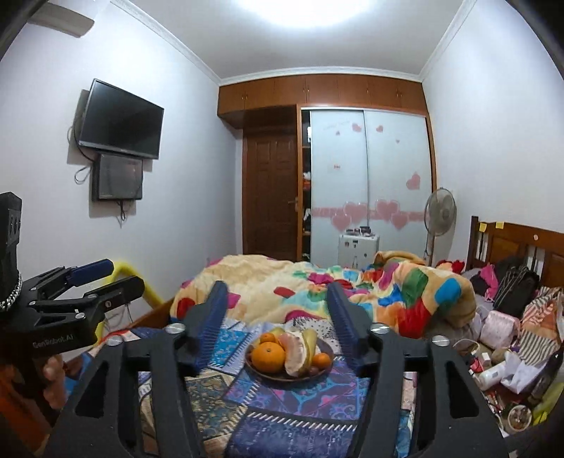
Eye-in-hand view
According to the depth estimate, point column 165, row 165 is 161 centimetres from the camera.
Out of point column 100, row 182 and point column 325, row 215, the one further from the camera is point column 325, row 215.
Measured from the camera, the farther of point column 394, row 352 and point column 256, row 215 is point column 256, row 215.
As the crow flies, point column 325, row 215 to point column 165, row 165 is 164 centimetres.
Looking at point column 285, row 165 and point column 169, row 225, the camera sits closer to point column 169, row 225.
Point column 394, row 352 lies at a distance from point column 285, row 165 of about 297 centimetres.
